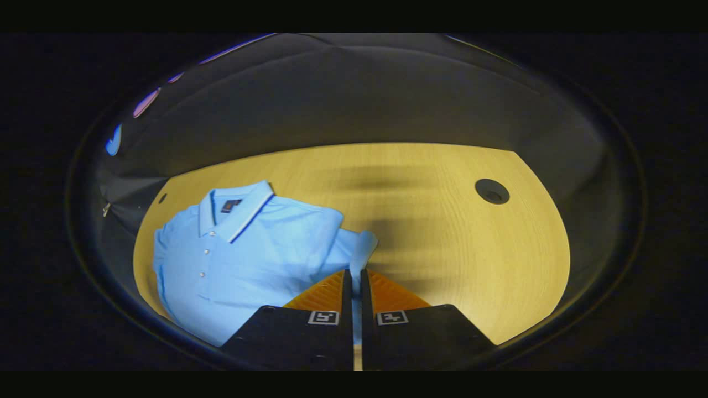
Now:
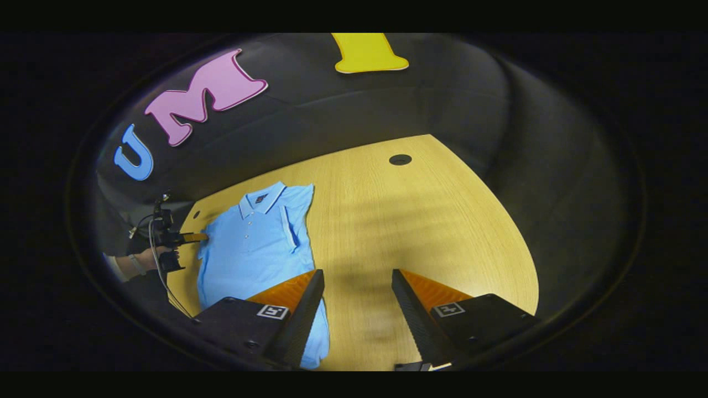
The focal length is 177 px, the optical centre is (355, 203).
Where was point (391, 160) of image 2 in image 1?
[480, 189]
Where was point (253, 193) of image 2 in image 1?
[223, 191]
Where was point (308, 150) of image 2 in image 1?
[330, 130]
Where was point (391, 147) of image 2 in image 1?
[471, 161]
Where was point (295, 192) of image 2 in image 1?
[291, 213]
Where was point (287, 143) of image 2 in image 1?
[294, 112]
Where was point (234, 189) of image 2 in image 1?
[206, 173]
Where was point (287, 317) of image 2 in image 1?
on the gripper
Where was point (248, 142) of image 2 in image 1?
[226, 102]
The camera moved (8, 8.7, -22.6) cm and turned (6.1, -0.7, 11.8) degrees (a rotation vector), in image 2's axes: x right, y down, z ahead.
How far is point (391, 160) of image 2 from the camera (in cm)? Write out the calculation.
In image 1: (480, 189)
Lens distortion: too large to triangulate
Depth by eye ≈ 43.4 cm
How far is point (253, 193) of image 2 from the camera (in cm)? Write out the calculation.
In image 1: (223, 191)
Lens distortion: too large to triangulate
Depth by eye ≈ 49.3 cm
